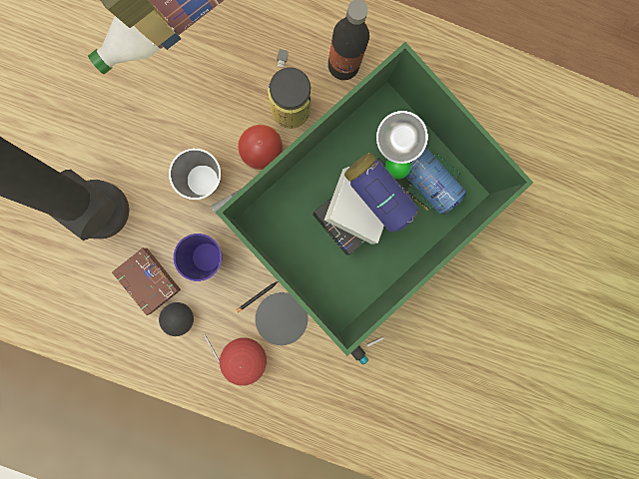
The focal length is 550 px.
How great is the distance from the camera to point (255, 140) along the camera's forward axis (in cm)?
94.9

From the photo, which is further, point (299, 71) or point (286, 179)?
point (286, 179)

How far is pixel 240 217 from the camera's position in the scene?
101.4cm

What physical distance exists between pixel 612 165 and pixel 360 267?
0.52 metres

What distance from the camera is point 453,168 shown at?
3.311 ft

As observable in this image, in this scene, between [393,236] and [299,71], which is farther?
[393,236]

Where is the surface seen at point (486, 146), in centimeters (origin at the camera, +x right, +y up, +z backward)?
(27.0, 15.1, -89.1)

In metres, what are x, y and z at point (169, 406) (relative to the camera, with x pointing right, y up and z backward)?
(-0.347, -0.386, -1.275)

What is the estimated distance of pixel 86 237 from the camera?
0.90 m

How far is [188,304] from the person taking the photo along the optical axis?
3.307ft

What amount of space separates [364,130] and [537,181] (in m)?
0.34

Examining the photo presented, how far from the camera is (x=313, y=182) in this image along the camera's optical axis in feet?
3.35

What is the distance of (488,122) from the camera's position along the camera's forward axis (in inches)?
41.07

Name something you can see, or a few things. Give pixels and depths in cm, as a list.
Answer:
- coaster (281, 319): 101.1 cm
- jar (290, 97): 88.9 cm
- cup (197, 256): 100.7 cm

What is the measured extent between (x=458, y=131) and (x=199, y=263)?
51.4cm

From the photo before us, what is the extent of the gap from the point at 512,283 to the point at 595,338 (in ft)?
0.62

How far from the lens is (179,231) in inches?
39.81

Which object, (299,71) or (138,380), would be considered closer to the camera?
(299,71)
